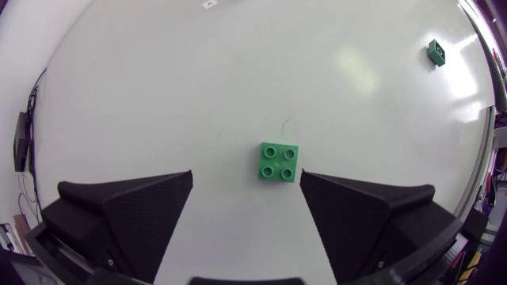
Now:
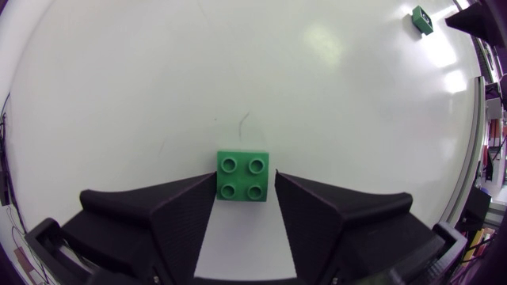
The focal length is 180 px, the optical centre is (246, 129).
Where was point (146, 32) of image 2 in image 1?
[211, 39]
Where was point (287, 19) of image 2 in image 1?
[327, 47]
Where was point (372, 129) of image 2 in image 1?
[385, 143]
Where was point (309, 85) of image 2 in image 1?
[338, 102]
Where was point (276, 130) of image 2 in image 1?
[310, 133]
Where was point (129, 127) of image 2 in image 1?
[188, 114]
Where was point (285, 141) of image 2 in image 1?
[315, 142]
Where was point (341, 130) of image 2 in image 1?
[359, 140]
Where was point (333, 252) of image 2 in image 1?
on the gripper
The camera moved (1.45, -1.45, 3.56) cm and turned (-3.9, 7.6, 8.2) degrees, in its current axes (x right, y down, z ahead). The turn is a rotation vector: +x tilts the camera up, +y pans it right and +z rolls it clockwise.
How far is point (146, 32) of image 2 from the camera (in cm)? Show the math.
Same point in image 1: (211, 39)
Lens distortion: too large to triangulate
Estimated depth ≈ 12.9 cm
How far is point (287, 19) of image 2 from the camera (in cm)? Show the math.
Same point in image 1: (327, 47)
Lens distortion: too large to triangulate
Estimated depth ≈ 12.9 cm
